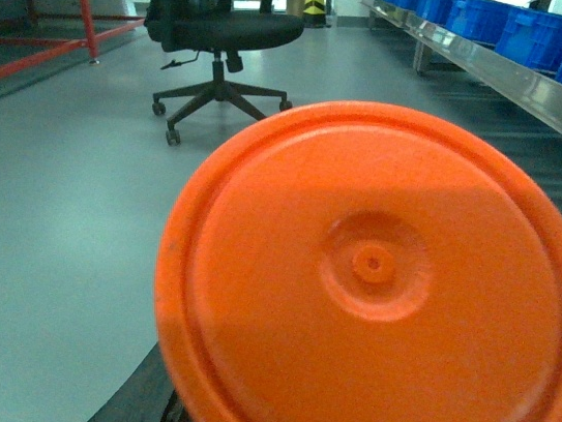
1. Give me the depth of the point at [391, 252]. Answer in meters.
The range from the camera to the point at [391, 252] is 0.071 m.
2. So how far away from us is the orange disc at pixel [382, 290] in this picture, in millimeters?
The camera sees the orange disc at pixel [382, 290] at a depth of 70 mm.
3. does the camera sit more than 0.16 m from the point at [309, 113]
Nope
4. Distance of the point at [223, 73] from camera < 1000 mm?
Nope
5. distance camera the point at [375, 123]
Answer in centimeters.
Relative to the camera, the point at [375, 123] sits at a depth of 7.0 cm.
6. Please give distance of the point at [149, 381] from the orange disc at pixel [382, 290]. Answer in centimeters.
A string stretched from the point at [149, 381] to the orange disc at pixel [382, 290] would measure 4.4 cm.
